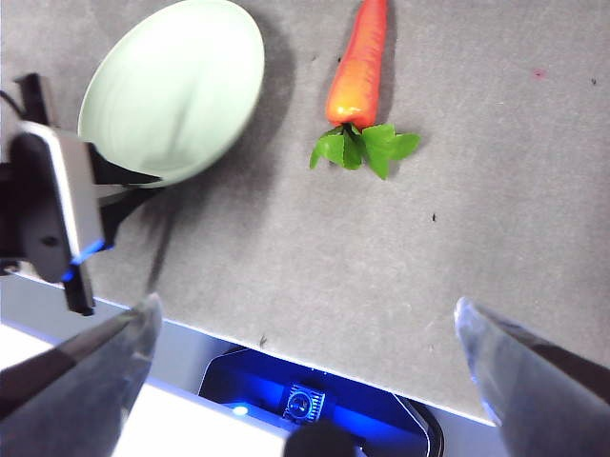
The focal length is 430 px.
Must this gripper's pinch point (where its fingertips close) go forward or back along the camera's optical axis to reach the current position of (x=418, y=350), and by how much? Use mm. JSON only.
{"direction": "forward", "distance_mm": 168}

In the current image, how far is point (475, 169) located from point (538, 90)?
0.244 ft

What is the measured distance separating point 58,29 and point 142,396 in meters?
0.423

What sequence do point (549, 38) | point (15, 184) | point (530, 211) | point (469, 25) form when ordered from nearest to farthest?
point (15, 184)
point (530, 211)
point (549, 38)
point (469, 25)

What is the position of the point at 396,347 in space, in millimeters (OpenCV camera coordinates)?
(59, 86, 307)

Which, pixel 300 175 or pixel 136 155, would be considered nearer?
pixel 300 175

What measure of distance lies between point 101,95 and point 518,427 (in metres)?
0.458

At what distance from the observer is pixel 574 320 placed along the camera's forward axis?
277 millimetres

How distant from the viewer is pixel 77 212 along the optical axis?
24.3cm

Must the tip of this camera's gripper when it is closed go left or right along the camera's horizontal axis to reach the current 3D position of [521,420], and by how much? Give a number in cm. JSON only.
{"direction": "right", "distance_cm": 4.9}

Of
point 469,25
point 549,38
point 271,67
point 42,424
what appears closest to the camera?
point 42,424

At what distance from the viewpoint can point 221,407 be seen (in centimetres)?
33.6

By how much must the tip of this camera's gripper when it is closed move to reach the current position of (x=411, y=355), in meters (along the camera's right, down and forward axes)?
(0.069, 0.064, 0.169)

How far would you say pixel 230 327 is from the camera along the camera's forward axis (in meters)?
0.347

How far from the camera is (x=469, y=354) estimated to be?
12.5 cm

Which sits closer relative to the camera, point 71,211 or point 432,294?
point 71,211

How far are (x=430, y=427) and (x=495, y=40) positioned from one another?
2.422ft

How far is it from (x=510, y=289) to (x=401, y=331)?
0.079 metres

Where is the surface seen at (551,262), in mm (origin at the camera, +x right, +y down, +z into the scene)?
(160, 24, 289)

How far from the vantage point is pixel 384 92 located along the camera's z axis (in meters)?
0.356

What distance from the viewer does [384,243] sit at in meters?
0.326

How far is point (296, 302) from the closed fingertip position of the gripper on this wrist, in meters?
0.205

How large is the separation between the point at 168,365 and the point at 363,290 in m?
0.948

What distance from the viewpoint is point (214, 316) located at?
353 millimetres

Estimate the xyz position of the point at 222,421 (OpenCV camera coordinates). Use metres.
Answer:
(-0.067, 0.145, 0.322)

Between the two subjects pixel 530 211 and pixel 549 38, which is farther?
pixel 549 38

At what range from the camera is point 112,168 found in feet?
1.049
